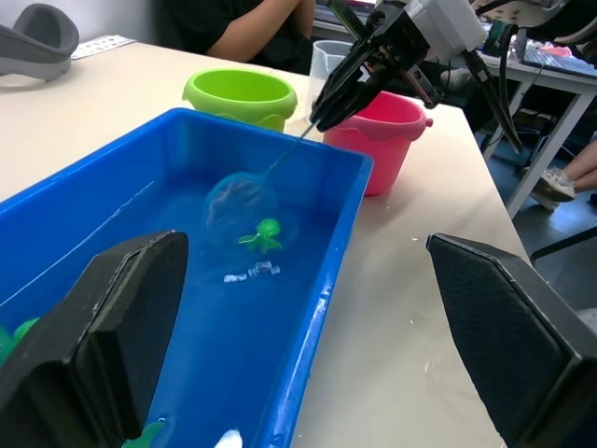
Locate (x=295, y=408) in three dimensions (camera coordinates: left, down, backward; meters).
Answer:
(-0.001, 0.073, -0.146)

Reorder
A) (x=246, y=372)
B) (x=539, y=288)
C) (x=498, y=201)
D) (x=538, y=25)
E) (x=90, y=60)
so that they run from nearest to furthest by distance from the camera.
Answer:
(x=539, y=288) → (x=246, y=372) → (x=538, y=25) → (x=498, y=201) → (x=90, y=60)

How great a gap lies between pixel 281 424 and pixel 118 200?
23.0cm

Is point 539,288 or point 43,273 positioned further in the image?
point 43,273

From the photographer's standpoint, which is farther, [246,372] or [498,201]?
[498,201]

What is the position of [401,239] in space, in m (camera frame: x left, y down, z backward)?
(-0.113, 0.017, -0.388)

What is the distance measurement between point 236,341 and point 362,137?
231 millimetres

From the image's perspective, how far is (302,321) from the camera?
0.184 meters

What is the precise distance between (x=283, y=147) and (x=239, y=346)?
0.185 m

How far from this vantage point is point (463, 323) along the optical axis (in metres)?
0.084

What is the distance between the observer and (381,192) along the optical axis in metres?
0.416

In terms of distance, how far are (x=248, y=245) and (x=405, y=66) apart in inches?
7.37

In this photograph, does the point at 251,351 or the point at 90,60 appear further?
the point at 90,60

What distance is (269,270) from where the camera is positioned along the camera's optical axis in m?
0.297

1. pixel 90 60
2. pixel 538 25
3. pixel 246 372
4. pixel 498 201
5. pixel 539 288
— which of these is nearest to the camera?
pixel 539 288

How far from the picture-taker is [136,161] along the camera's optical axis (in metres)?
0.309

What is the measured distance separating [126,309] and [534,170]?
151.5 cm

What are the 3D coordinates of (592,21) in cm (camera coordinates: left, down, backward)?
(-24.7, -16.7, -30.0)

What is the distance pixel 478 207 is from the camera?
462 mm

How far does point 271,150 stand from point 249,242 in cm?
9.6

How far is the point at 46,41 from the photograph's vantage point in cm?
60.8

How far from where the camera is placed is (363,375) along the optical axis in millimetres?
253

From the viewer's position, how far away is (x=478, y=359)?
0.254ft
